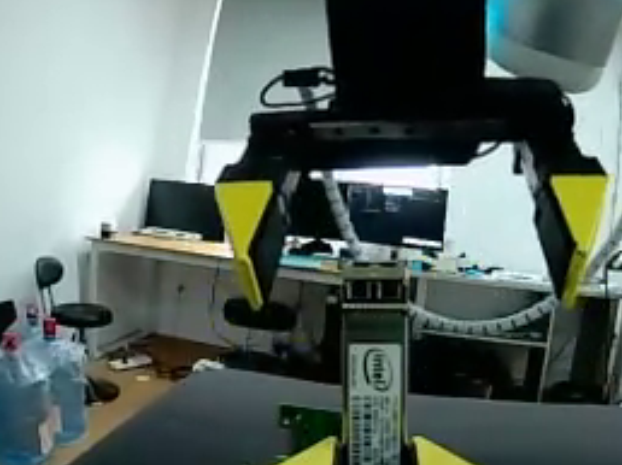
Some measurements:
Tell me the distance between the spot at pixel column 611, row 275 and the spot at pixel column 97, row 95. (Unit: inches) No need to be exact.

121 inches

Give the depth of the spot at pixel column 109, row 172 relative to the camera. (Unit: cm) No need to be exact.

296 centimetres

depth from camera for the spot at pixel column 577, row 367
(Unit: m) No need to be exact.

2.57 metres

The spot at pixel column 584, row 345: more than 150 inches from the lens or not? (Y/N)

N

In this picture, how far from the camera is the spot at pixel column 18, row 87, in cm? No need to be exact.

211 centimetres

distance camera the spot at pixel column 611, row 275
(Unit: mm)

2367 millimetres

